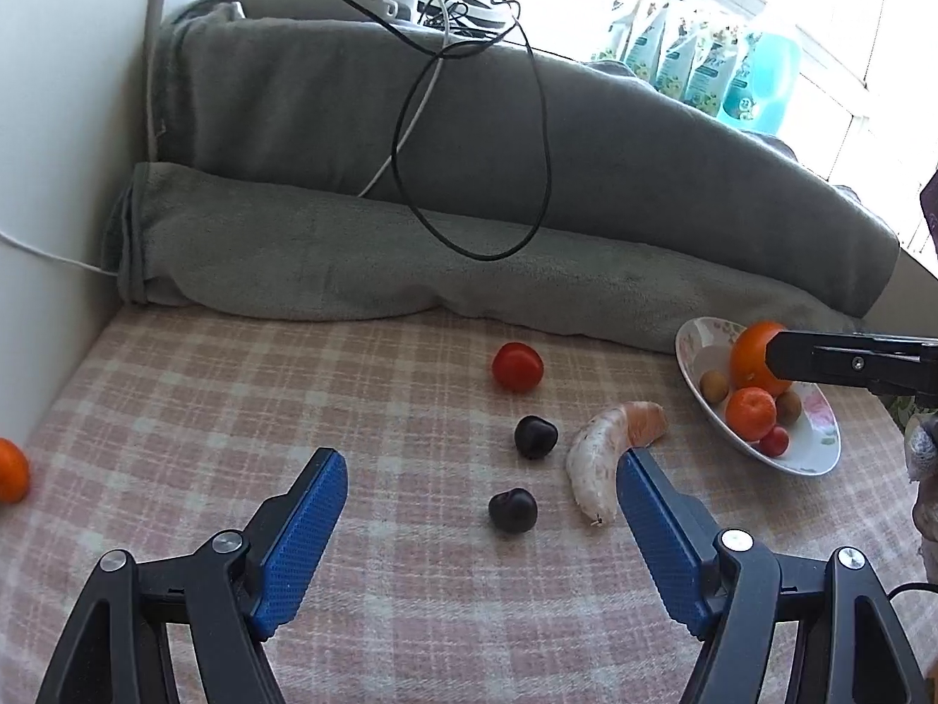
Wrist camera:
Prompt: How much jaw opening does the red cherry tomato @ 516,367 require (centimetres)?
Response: 3 centimetres.

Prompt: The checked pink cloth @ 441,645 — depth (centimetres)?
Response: 15 centimetres.

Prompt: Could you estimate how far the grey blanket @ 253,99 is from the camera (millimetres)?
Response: 245 millimetres.

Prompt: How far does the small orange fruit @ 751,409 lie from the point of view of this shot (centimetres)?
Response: 27 centimetres.

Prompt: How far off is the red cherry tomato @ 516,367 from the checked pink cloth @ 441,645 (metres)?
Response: 0.17 metres.

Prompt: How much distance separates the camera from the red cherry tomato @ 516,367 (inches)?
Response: 11 inches.

